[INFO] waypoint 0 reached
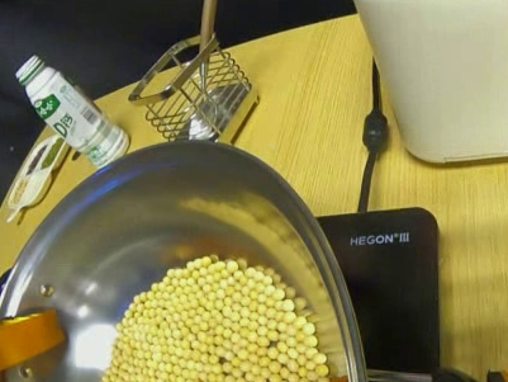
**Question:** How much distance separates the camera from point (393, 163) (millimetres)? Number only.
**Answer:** 304

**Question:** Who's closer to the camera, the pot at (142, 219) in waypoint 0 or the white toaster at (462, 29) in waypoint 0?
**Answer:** white toaster

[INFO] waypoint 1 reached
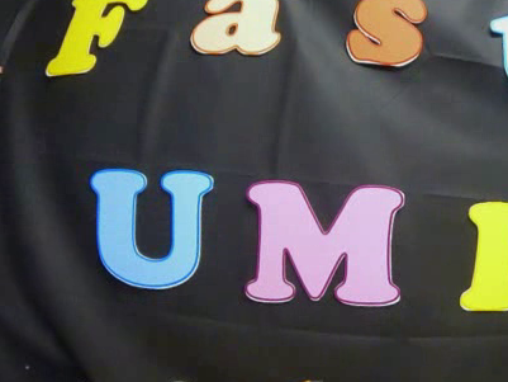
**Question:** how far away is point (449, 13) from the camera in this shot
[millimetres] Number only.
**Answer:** 1102

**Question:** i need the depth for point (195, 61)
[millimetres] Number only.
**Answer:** 1118

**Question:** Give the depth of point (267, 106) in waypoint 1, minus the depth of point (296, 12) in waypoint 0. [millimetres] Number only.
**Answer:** 442

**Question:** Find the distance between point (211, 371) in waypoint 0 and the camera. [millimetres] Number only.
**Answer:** 208

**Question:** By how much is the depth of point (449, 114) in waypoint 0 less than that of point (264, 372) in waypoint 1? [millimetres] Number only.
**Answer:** 742

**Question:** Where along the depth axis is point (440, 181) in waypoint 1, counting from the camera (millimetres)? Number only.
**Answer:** 984

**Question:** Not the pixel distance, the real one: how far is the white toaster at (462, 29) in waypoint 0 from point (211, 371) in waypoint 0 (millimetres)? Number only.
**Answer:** 244

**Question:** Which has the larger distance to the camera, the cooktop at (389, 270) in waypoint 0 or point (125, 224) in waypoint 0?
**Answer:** point (125, 224) in waypoint 0

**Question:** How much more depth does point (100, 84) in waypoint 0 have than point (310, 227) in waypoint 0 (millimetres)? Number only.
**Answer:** 694

